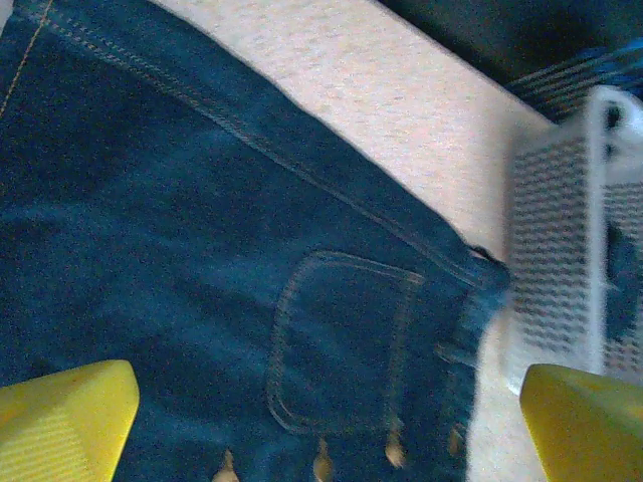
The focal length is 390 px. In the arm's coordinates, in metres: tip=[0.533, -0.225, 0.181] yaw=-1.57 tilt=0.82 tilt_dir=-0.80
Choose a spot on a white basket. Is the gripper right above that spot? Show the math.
White basket: pixel (577, 178)
Going straight down, the gripper lands at: (158, 315)
Gap right in the picture ≈ 0.347 m
Gap up in the picture ≈ 0.110 m
Picture right, in the arm's axes = (cos(yaw), sin(yaw)) = (cos(-1.57), sin(-1.57)) = (0.001, -1.000)
Picture up, in the arm's axes = (-sin(yaw), cos(yaw)) = (1.000, 0.001)
Move = gap right × picture right + gap up × picture up = 0.347 × (0.001, -1.000) + 0.110 × (1.000, 0.001) = (0.110, -0.347) m
Target = tip + move = (0.533, -0.225) + (0.110, -0.347) = (0.643, -0.572) m
Distance to move = √(0.110² + (-0.347)²) = 0.364 m
Lined up (within 0.02 m)? 0.364 ≥ 0.02, so no
